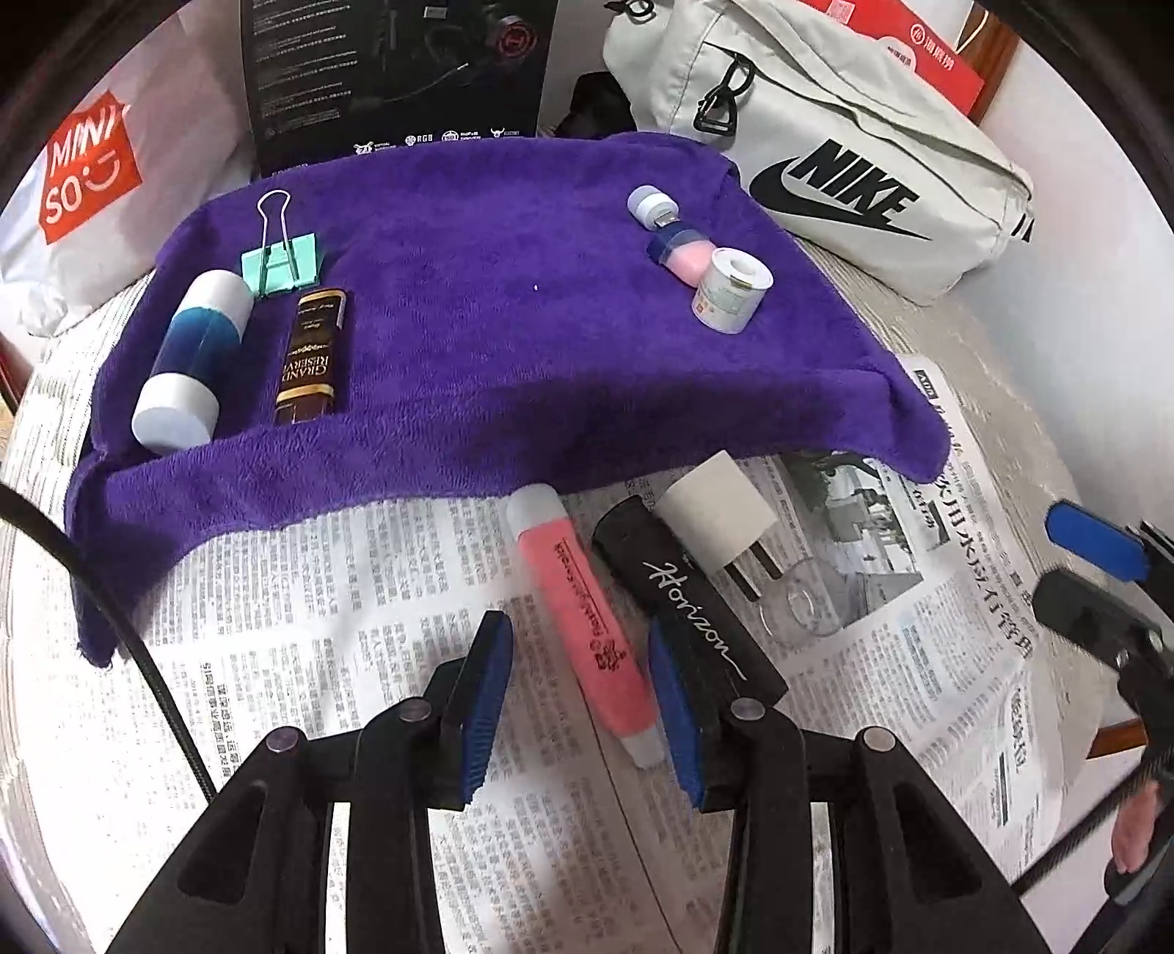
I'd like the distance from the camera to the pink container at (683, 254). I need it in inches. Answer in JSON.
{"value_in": 7.4}
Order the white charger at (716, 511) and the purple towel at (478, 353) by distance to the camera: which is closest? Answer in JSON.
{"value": "white charger"}
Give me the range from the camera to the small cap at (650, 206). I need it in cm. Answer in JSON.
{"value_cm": 20.5}
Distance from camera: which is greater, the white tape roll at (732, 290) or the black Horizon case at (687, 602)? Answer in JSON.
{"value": "white tape roll"}
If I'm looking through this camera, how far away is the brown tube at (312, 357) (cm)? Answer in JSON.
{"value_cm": 14.0}
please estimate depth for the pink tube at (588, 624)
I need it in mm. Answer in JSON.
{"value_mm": 119}
